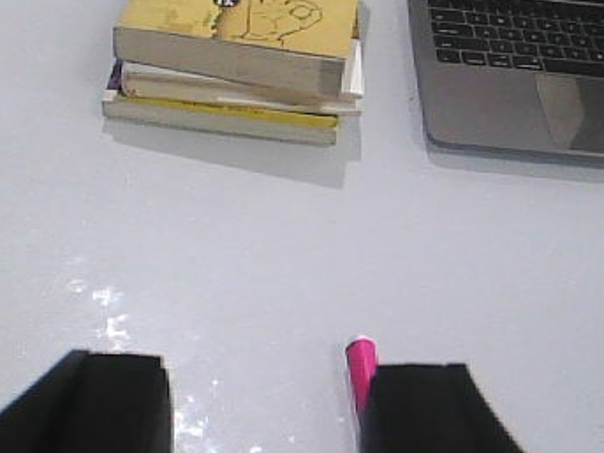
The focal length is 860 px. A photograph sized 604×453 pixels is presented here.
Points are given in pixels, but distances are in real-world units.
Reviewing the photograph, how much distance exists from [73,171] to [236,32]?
0.432 feet

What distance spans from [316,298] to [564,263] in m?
0.15

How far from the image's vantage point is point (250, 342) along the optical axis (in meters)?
0.45

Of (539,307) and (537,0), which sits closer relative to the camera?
(539,307)

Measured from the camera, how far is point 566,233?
0.54 metres

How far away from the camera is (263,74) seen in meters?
0.54

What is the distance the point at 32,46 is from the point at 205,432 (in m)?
0.33

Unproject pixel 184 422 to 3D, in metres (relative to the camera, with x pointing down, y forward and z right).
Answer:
(0.094, 0.414, -0.057)

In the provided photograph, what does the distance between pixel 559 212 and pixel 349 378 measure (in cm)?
19.5

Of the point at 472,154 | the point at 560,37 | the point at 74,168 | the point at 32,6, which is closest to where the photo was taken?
the point at 74,168

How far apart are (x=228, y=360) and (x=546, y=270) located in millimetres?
200

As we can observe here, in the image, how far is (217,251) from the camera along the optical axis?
0.49 m

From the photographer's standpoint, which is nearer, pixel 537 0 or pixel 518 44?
pixel 518 44

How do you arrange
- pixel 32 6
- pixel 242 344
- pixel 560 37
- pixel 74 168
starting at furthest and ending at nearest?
pixel 560 37
pixel 32 6
pixel 74 168
pixel 242 344

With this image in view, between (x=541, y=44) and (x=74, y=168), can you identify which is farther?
(x=541, y=44)

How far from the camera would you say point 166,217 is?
506 millimetres

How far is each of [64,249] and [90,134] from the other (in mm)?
99

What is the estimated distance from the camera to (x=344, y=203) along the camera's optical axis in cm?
53.3

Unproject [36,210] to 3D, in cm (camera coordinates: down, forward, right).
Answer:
(-0.9, 49.6, -15.4)

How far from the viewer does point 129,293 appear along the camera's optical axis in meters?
0.46

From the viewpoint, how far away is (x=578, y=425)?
1.447 feet

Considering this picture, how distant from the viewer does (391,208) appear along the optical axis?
1.753 feet

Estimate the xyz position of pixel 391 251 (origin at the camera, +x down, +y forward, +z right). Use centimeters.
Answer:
(1.4, 50.9, 5.3)
